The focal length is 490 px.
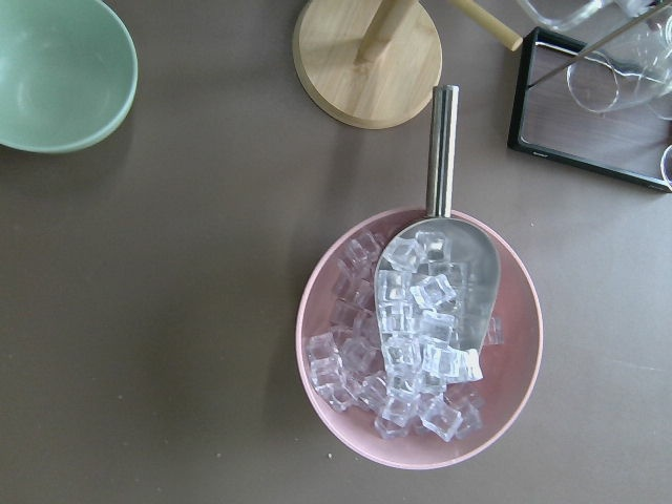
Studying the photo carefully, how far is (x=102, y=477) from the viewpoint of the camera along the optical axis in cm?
39.7

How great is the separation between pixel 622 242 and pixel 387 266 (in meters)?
0.312

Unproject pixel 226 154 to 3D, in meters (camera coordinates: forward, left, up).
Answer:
(0.440, 0.101, 0.087)

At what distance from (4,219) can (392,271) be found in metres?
0.318

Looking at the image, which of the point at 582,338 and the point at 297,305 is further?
the point at 582,338

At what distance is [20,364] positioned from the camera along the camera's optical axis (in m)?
0.390

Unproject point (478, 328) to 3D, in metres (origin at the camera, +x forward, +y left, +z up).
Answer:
(0.383, -0.111, -0.061)

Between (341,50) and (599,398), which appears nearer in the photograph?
(341,50)

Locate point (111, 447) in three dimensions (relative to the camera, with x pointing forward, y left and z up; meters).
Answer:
(0.400, 0.186, -0.163)

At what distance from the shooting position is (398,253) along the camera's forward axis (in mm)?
366

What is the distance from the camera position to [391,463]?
0.350 m

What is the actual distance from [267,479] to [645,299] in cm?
43.3

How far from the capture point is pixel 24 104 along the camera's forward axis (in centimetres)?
39.5

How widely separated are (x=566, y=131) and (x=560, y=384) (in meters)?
0.264

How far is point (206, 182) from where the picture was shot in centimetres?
43.4

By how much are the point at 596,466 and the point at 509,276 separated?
0.830 ft

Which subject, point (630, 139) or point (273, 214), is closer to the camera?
point (273, 214)

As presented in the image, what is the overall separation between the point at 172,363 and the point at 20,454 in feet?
0.437

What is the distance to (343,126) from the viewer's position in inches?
18.38

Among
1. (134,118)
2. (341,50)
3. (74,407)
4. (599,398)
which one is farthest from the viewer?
(599,398)

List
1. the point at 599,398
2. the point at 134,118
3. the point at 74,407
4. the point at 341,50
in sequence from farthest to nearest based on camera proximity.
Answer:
the point at 599,398 > the point at 341,50 > the point at 134,118 > the point at 74,407

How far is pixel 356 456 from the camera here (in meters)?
0.443

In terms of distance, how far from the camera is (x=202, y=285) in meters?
0.426
